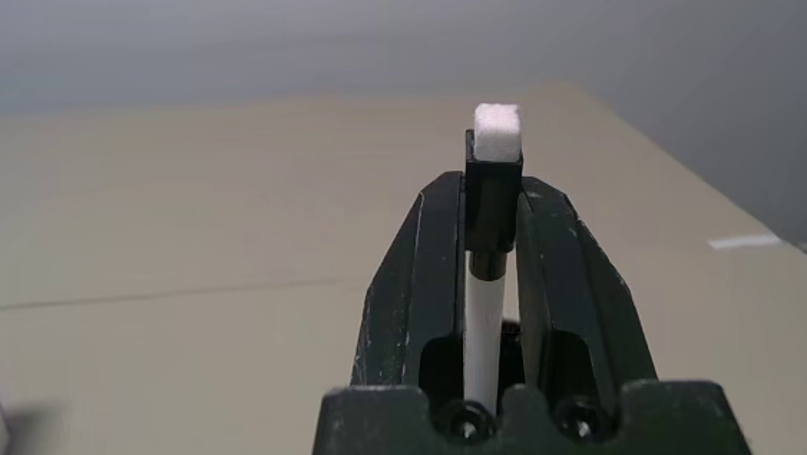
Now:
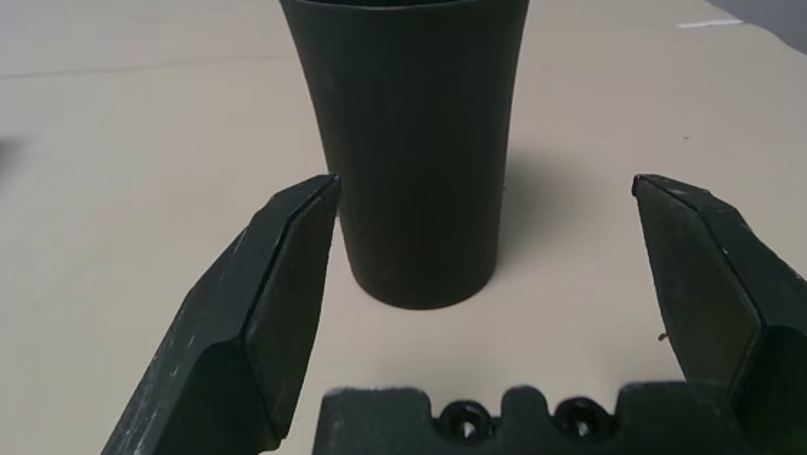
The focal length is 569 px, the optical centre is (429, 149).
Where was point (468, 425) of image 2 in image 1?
on the gripper
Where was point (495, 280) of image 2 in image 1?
out of view
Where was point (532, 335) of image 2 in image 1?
out of view
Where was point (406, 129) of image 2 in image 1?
out of view
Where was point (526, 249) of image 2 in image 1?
out of view
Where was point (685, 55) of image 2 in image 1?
[729, 297]
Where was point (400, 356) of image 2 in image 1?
out of view
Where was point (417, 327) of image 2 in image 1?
out of view
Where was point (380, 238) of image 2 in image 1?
out of view
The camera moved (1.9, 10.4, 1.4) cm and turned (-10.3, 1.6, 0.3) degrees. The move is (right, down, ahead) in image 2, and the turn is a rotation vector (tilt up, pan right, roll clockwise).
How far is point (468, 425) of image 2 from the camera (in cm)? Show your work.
Match in image 1: it moves with the camera, so can't triangulate
Depth ≈ 6.3 cm
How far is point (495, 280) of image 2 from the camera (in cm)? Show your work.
Match in image 1: out of view, so can't triangulate
Depth ≈ 22.5 cm
